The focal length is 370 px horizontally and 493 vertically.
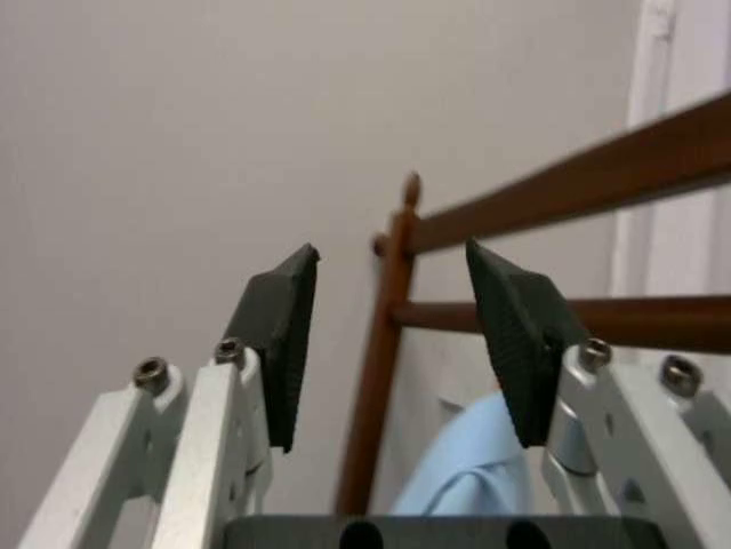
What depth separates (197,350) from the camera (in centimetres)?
51.1

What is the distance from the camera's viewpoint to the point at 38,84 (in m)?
0.50

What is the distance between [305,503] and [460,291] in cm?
35.5

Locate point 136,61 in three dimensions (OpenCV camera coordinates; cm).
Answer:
(-32.2, -23.1, 52.4)

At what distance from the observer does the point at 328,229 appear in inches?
22.03

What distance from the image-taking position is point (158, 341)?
499 mm

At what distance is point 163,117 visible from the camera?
1.719 ft

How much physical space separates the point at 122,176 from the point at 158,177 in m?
0.04

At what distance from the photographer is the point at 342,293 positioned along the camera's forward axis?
556 mm

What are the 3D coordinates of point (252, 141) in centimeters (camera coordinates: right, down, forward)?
(-16.2, -15.1, 54.7)

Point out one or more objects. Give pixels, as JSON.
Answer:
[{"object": "shirt", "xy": [468, 486]}, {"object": "rack", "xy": [383, 356]}]

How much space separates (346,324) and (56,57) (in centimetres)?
48.7

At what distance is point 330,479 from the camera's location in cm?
54.1

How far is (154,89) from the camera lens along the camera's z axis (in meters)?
0.53

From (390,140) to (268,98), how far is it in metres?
0.19
